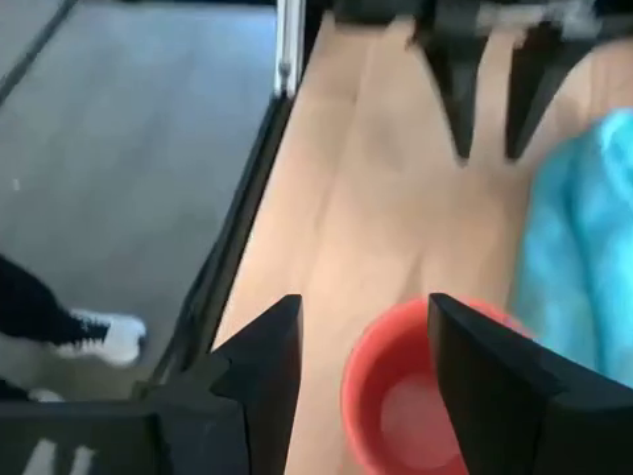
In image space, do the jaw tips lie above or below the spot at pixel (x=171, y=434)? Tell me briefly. In the camera image, the jaw tips are above the spot at pixel (x=171, y=434).
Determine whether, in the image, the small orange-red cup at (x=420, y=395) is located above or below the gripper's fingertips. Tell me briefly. In the image, the small orange-red cup at (x=420, y=395) is below the gripper's fingertips.
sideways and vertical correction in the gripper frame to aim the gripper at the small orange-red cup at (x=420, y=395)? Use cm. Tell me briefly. Go 4.3cm right and 11.9cm down.
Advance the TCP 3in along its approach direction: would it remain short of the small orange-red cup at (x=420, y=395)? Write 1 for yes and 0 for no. 1
